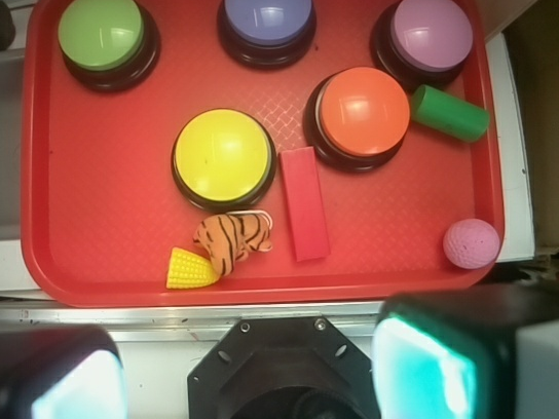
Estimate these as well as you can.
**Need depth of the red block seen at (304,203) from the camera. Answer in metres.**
0.283

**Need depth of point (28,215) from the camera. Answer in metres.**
0.257

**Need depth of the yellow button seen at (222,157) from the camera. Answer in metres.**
0.257

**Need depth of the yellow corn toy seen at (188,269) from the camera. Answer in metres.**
0.260

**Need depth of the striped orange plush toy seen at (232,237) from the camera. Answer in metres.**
0.253

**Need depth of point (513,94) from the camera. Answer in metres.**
0.335

